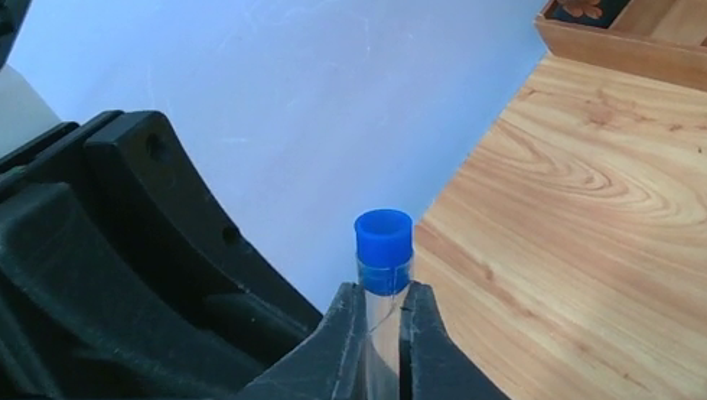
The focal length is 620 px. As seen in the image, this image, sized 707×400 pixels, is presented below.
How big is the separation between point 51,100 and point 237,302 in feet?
1.222

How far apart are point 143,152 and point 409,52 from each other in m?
0.463

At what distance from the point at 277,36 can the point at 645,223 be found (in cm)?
33.2

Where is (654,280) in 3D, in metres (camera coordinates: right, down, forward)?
(0.212, 0.057, 0.416)

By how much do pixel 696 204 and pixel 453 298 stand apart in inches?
8.13

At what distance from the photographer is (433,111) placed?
630 mm

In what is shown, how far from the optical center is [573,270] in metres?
0.464

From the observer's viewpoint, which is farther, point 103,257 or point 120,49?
point 120,49

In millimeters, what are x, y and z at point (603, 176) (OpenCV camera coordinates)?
(205, -19, 491)

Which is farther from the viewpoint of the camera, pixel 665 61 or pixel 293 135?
pixel 293 135

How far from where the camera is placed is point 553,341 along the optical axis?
17.48 inches

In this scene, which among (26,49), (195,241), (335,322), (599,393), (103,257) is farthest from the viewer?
(26,49)

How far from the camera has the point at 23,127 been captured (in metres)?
0.162

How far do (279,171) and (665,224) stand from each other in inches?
13.04

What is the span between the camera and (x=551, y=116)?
22.21 inches

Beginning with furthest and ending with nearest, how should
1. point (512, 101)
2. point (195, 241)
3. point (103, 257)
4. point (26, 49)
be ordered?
point (512, 101) > point (26, 49) > point (195, 241) > point (103, 257)

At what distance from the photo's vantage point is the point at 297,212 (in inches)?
23.66

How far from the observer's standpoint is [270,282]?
0.176 meters

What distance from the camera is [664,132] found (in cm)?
47.5

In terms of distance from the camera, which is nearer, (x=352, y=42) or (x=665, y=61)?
(x=665, y=61)

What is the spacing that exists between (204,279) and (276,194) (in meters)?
0.418

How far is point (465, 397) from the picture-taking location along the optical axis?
0.080 meters

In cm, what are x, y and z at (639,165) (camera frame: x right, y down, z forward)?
(22.8, -2.8, 47.3)
